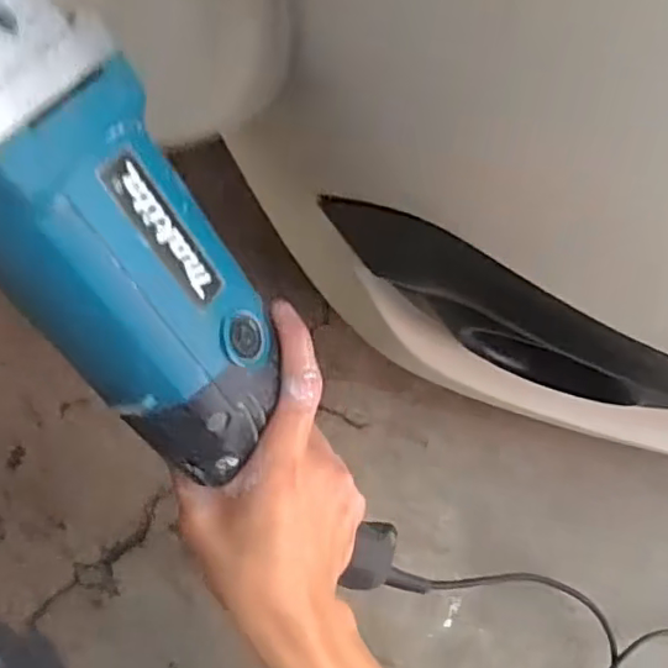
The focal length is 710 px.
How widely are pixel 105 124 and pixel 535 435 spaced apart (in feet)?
1.830

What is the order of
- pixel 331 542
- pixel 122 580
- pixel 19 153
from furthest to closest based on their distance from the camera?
pixel 122 580 → pixel 331 542 → pixel 19 153

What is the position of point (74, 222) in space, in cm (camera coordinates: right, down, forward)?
(-9.5, -3.7, 28.3)

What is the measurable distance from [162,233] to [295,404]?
94 mm

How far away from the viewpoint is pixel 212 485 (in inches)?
13.76

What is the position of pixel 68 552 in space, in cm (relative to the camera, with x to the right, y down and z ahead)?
(-25.2, 21.3, 66.2)

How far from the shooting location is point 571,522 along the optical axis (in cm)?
70.6

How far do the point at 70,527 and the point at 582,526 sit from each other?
1.685 ft

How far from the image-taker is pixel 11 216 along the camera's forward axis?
10.84 inches

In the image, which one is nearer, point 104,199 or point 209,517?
point 104,199

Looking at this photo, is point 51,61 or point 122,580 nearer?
point 51,61

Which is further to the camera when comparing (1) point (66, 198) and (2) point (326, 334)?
(2) point (326, 334)

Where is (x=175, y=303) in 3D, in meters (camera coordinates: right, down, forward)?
(-0.065, -0.009, 0.309)

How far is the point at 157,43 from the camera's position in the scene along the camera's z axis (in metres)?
0.342

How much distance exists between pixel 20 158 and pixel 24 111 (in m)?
0.015

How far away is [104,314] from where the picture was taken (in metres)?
0.301

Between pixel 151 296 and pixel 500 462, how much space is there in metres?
0.504

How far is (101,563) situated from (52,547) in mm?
49

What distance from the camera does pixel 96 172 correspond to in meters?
0.286

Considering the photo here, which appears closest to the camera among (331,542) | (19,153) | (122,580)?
(19,153)

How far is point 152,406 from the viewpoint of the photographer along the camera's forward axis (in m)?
0.319

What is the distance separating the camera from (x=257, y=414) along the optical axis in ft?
1.102

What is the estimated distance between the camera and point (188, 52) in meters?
0.341
